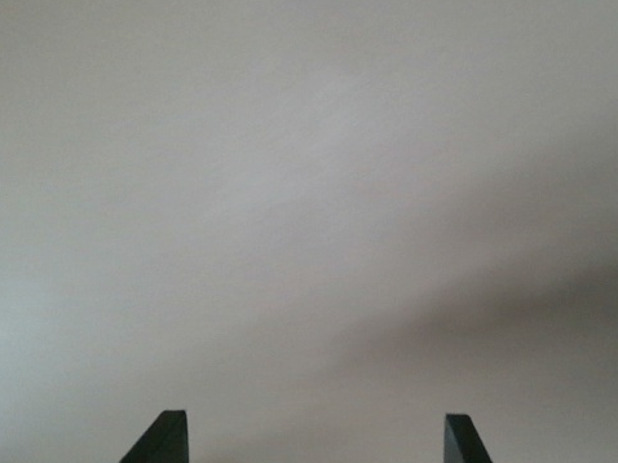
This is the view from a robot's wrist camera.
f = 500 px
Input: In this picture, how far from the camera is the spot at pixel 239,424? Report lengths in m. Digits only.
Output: 0.327
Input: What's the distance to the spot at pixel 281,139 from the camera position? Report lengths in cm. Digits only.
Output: 29.1
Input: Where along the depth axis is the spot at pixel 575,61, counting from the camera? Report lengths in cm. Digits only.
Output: 24.1
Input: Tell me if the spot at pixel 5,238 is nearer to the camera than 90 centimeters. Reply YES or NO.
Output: YES
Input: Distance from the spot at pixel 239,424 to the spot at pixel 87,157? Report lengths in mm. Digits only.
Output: 198
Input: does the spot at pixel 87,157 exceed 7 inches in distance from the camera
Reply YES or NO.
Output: YES
